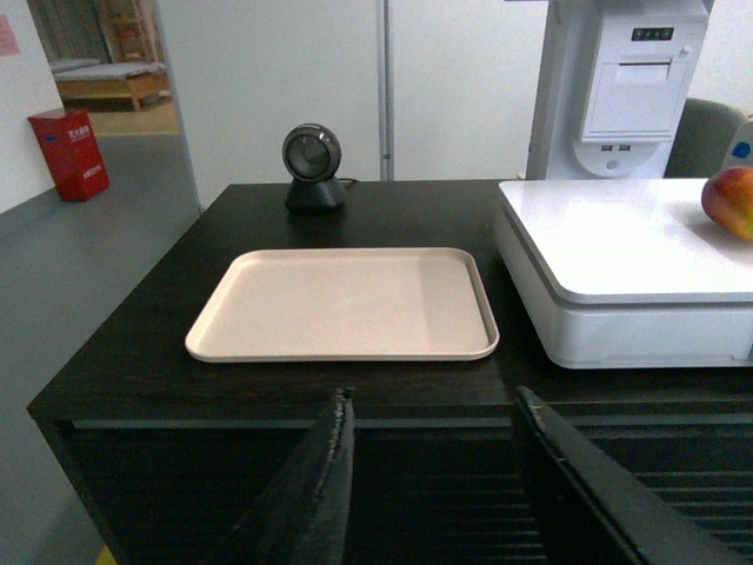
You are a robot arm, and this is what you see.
**Question:** Estimate how far from the lens the white scale is. (Unit: millimeters)
**Answer:** 376

**Question:** How far must you still advance to be level with the beige tray? (Unit: millimeters)
**Answer:** 368

**Question:** Estimate the left/right move needed to align the gripper with the beige tray. (Unit: millimeters) Positive means left.
**Answer:** +106

